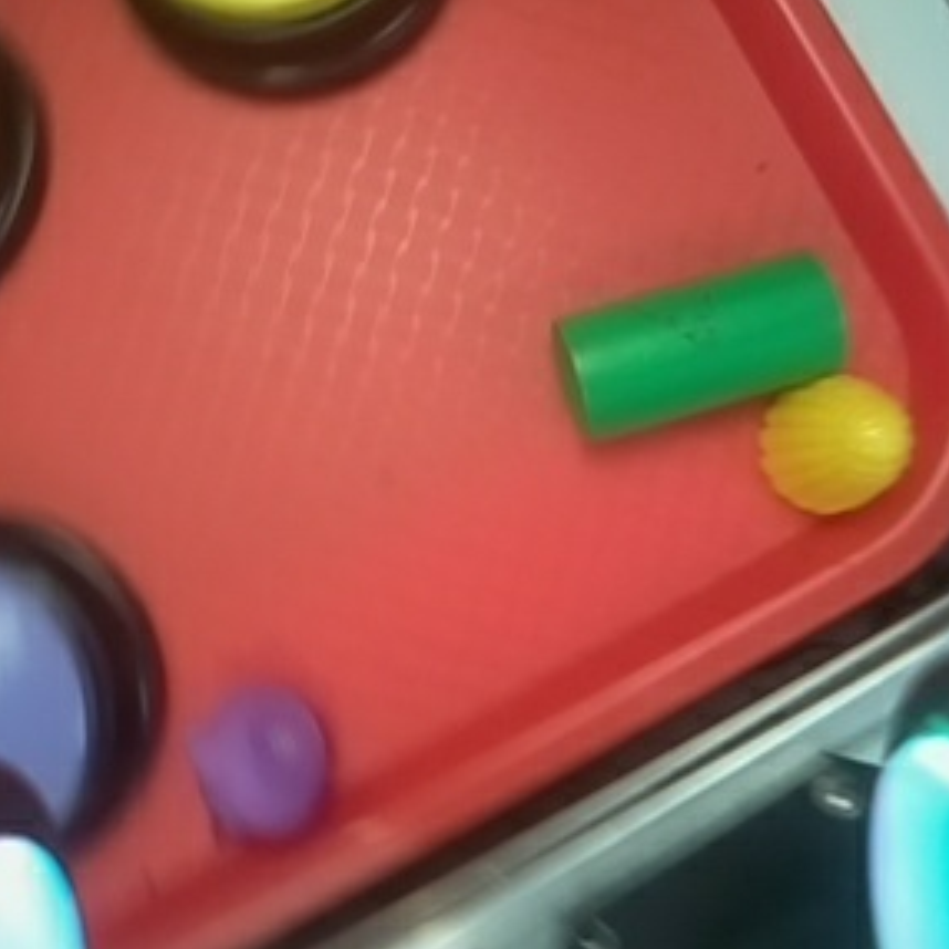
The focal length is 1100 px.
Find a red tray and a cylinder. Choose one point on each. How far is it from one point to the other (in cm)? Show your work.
Red tray: at (260, 356), depth ≈ 27.3 cm
Cylinder: at (681, 353), depth ≈ 24.7 cm
Gap in the image plane ≈ 10.0 cm
Depth gap = 27.3 − 24.7 = 2.6 cm
Straight-line distance = √(gap in the image plane² + depth gap²) = √(10.0² + 2.6²) = 10.3 cm
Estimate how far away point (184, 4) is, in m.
0.261
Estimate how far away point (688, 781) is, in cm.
25.4
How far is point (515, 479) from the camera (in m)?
0.269
